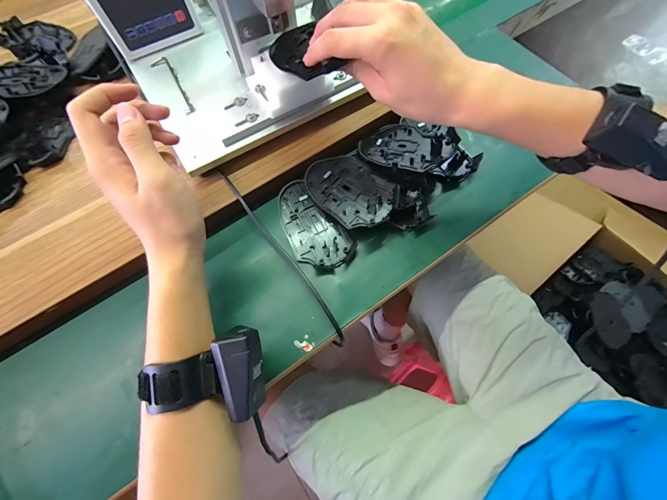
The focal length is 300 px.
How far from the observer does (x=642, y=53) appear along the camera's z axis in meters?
0.816

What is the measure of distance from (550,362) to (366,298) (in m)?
0.292

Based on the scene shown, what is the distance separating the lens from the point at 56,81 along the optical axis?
0.387m

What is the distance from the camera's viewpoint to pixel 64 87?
0.399 meters

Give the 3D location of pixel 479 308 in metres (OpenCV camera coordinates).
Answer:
(0.216, 0.086, 0.438)

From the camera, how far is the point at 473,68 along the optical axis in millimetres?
247

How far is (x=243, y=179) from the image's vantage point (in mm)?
343

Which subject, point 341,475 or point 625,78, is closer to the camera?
point 341,475

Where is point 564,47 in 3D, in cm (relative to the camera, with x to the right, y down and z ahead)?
(70.9, -62.2, 90.9)

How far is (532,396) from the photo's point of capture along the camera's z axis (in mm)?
398

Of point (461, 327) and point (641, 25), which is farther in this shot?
point (641, 25)

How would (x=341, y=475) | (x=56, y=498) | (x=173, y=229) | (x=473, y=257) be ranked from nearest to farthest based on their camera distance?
(x=173, y=229)
(x=56, y=498)
(x=341, y=475)
(x=473, y=257)

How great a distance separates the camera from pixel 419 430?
0.412 metres

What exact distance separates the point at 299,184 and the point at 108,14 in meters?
0.292

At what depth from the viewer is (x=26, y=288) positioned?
0.298 metres

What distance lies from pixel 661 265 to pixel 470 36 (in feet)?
2.316

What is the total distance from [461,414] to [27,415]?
495mm

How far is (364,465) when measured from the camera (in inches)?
14.78

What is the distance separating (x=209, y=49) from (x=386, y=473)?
1.962 feet

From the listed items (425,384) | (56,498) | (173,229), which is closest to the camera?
(173,229)

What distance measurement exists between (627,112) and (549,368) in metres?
0.339

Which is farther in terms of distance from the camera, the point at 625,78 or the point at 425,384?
the point at 625,78

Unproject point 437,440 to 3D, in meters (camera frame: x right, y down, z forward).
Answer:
(0.143, 0.262, 0.408)
